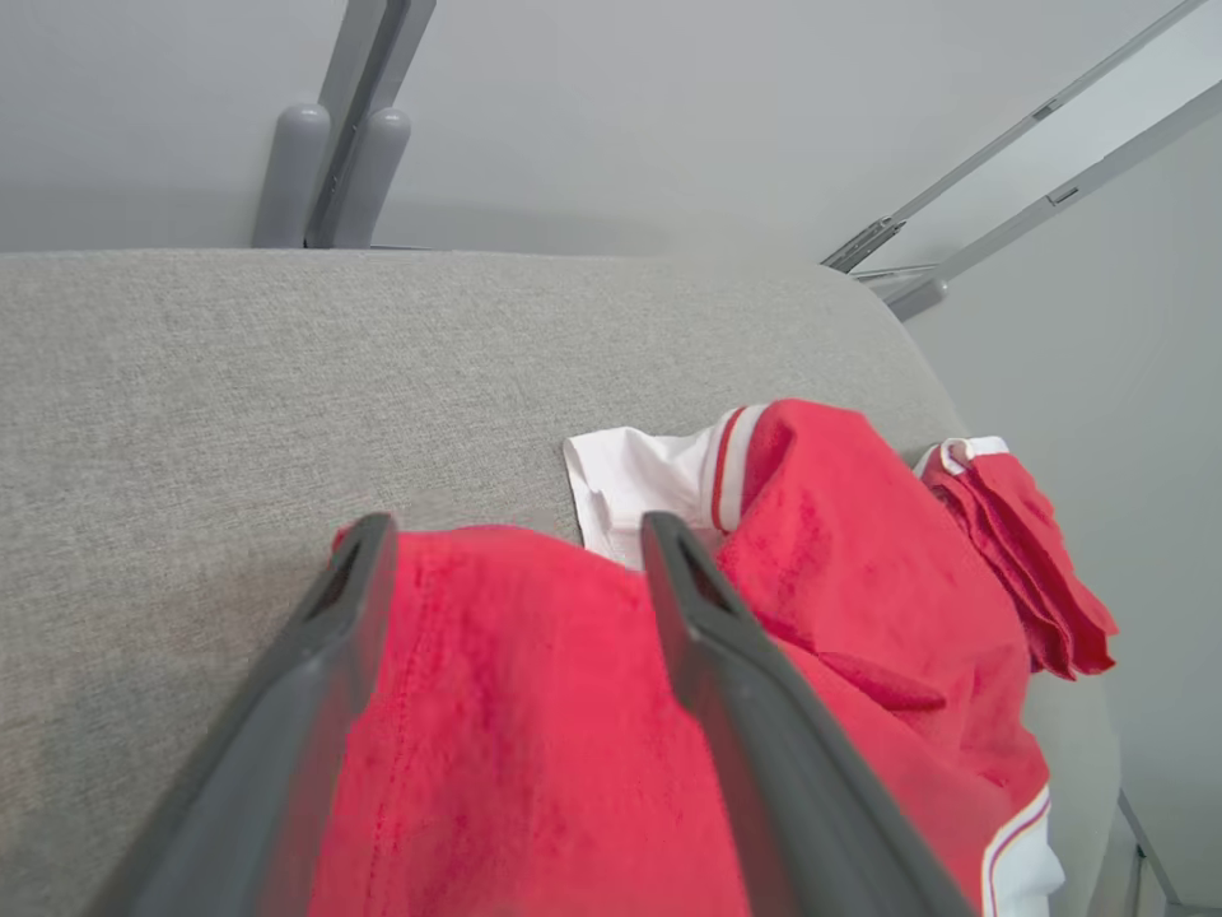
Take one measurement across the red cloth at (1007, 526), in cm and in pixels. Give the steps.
True size ≈ 15.2 cm
Endpoints: (956, 441), (1096, 673)
Size in the image = √((1096 − 956)² + (673 − 441)²) = 271 px
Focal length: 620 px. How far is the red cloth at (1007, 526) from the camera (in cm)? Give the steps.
Distance from the camera = focal length × true size / size in the image = 620 × 15.2 / 271 = 34.8 cm
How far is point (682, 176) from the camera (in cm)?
73.2
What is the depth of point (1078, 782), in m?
0.392
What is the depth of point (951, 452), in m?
0.370
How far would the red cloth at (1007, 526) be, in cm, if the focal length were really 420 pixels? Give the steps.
Distance from the camera = focal length × true size / size in the image = 420 × 15.2 / 271 = 23.6 cm
